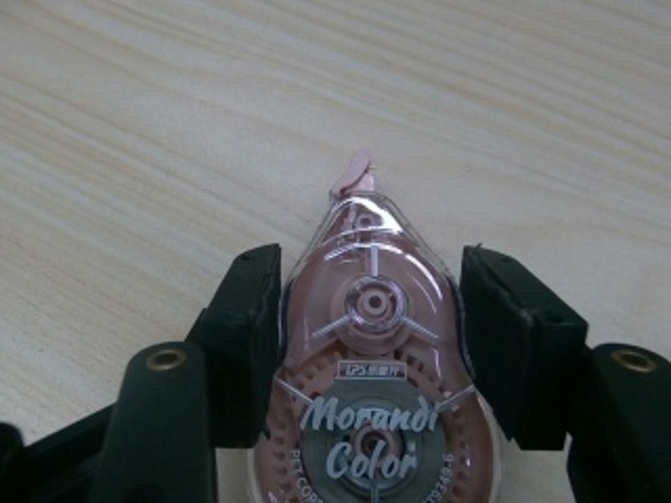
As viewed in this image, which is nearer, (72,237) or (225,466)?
(225,466)

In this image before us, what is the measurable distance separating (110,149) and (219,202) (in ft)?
0.12

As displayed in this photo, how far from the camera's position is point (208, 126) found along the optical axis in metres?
0.14

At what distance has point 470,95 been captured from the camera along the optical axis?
0.479ft

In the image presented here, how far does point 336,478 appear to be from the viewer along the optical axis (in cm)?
7.4

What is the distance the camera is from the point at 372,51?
152 mm

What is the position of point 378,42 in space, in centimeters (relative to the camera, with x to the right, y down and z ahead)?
(1.4, -7.0, 15.4)

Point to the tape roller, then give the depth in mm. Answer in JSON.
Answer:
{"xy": [370, 367], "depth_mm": 79}

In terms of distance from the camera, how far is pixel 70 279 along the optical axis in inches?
4.65

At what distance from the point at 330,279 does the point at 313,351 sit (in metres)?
0.01

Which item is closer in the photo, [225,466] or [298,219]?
[225,466]

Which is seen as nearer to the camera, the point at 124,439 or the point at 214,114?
the point at 124,439

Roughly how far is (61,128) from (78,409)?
0.274 ft

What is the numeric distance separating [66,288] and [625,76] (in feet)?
0.60

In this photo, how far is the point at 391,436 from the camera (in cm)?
7.5

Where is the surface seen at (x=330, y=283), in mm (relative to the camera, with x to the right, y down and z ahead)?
(-1, 6, 86)

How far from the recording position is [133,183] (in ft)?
0.43

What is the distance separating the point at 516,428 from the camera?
7.1 cm
